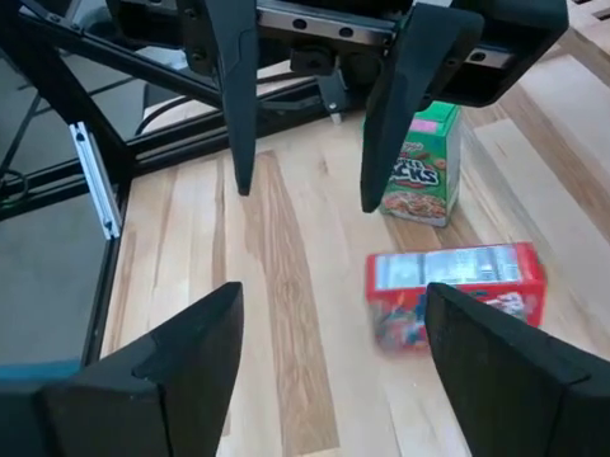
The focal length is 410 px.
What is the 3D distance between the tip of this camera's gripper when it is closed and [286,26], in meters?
0.125

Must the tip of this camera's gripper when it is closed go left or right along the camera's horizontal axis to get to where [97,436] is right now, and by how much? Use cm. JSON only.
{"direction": "left", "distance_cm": 3.1}

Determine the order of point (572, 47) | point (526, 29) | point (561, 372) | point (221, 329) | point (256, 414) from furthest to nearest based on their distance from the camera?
point (256, 414)
point (572, 47)
point (526, 29)
point (221, 329)
point (561, 372)

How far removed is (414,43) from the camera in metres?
0.148

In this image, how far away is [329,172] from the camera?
0.517 metres

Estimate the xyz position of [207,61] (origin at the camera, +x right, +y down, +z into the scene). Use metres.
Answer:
(-0.044, -0.076, 0.185)

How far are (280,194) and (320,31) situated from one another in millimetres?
345

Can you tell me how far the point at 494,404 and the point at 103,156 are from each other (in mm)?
594

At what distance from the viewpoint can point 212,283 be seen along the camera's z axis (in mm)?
454

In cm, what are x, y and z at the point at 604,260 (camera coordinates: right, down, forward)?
(26.2, 2.8, 35.8)

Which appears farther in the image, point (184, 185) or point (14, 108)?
point (14, 108)

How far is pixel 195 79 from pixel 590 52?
1.378ft

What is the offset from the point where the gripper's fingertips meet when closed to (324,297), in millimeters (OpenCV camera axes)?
(11, 50, 302)

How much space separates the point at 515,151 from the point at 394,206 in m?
0.159

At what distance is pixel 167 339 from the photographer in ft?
0.232

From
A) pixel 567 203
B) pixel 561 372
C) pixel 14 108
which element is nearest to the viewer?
pixel 561 372

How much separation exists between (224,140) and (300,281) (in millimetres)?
265

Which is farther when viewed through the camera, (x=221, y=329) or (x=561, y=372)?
(x=221, y=329)

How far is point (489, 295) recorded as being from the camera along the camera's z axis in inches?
11.33

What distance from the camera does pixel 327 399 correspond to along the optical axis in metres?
0.348

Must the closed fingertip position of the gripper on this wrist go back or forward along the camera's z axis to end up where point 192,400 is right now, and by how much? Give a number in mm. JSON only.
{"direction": "back", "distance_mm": 40}

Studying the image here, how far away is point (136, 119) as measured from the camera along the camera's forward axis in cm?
68.6

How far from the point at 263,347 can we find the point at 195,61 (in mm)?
281

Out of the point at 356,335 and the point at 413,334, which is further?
the point at 356,335

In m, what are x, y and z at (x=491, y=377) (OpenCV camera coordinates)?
(0.034, 0.027, 0.074)

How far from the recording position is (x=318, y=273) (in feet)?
1.412

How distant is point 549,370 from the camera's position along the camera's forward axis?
0.061 m
